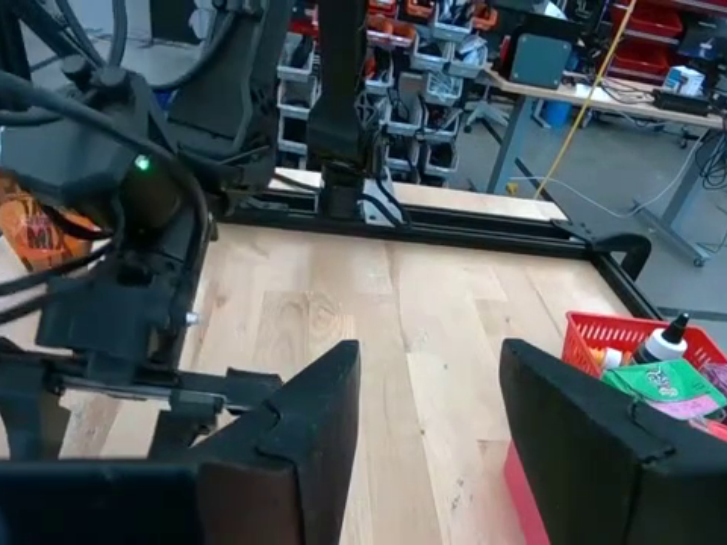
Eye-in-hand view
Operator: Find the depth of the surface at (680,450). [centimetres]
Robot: 5.8 centimetres
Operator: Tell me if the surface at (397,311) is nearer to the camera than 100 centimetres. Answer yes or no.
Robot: Yes
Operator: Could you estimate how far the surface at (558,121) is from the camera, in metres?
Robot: 4.314 metres
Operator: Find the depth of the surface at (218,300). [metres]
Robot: 0.492 metres
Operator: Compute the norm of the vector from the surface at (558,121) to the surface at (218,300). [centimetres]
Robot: 447.2 centimetres
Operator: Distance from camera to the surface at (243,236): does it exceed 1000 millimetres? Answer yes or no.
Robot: No
